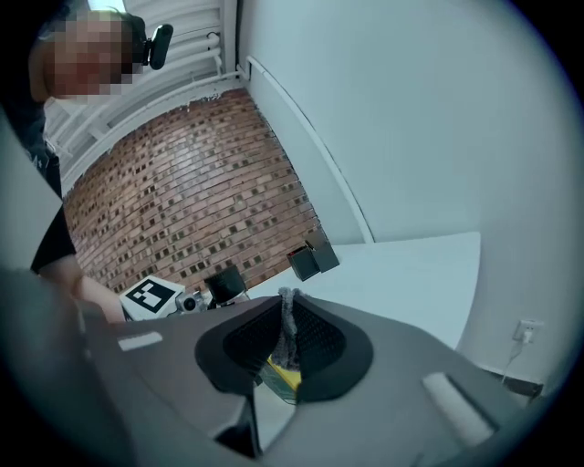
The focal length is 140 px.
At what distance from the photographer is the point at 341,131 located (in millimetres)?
454

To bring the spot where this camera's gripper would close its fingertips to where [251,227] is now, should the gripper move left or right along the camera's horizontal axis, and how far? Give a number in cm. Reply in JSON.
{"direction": "left", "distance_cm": 23.3}

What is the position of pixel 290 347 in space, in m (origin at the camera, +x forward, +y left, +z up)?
(0.092, 0.000, -0.096)

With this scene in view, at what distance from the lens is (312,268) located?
20.59 inches

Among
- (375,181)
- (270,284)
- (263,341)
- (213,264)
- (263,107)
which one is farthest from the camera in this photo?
(263,107)

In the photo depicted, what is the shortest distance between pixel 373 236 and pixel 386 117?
45.1cm

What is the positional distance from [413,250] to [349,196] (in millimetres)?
337

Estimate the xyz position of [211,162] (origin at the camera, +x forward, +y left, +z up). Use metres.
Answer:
(0.806, 0.534, 0.449)

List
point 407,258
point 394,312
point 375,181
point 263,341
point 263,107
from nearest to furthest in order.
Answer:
point 263,341 → point 394,312 → point 407,258 → point 375,181 → point 263,107

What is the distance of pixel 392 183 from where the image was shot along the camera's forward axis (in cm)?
37.5

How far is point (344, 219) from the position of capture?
2.216 ft

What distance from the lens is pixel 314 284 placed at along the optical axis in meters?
0.446

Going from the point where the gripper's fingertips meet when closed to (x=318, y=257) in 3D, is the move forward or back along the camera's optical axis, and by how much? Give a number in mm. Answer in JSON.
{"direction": "forward", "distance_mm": 400}

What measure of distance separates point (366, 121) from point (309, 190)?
21.37 inches

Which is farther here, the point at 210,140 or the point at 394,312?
the point at 210,140

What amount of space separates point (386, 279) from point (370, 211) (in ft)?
1.056

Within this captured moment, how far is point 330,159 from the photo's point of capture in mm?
564

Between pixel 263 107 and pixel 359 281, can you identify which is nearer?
pixel 359 281

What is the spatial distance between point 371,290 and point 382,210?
322mm

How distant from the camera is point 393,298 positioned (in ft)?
0.686

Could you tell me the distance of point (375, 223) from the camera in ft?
1.677

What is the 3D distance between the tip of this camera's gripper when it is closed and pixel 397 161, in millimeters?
472

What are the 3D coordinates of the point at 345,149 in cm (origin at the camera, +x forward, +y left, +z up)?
(48.3, -21.9, 31.9)

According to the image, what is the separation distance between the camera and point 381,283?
27.2 centimetres

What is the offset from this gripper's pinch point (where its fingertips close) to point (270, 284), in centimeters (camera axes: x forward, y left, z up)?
(55.0, 9.1, -22.2)

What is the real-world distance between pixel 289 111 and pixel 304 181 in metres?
0.441
